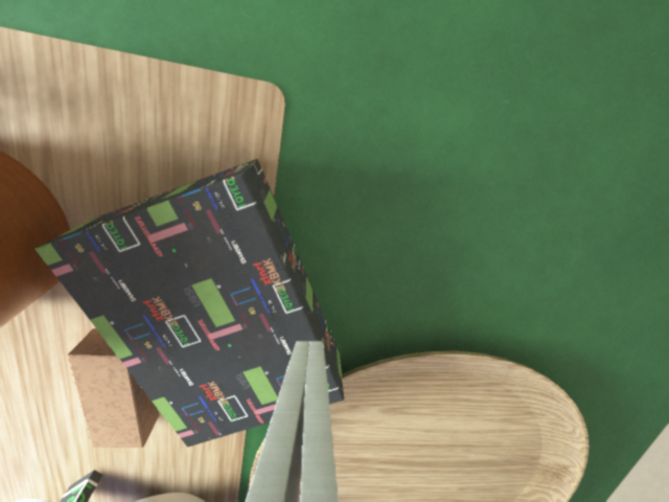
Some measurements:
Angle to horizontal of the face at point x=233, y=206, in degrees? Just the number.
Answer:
0
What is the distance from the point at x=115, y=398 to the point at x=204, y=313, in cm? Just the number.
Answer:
9.4
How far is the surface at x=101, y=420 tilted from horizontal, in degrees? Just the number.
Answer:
0
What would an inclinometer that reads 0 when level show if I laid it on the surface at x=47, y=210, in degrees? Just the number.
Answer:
88
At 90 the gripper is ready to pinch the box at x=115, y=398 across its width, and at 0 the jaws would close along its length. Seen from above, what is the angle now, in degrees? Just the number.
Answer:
85
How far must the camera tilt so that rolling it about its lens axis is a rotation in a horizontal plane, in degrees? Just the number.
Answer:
24
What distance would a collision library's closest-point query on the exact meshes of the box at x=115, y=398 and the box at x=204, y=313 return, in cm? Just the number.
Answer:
1.0
